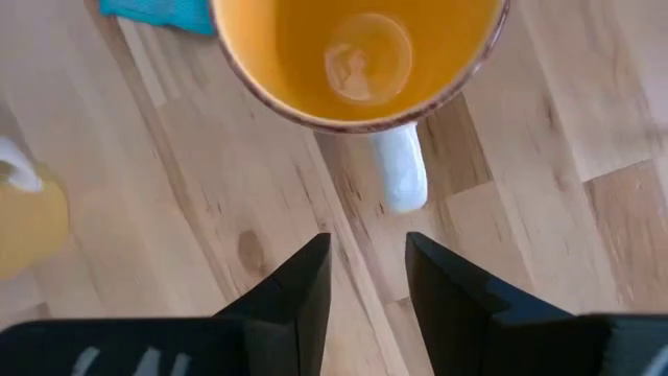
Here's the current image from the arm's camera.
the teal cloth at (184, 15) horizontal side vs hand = left
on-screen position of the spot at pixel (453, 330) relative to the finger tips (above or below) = below
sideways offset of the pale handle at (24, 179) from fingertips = left by 18.8 centimetres
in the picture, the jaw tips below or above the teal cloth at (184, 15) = below
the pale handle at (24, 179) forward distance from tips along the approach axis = 8.1 centimetres
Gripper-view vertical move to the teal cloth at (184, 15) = up
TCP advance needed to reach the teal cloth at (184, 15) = 11.5 centimetres
